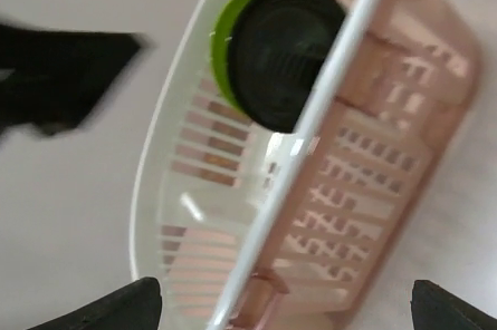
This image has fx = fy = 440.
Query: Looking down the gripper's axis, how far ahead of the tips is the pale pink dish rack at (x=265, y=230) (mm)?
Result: About 113 millimetres, forward only.
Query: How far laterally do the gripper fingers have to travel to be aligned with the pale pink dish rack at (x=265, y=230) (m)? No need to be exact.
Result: That's 0.02 metres left.
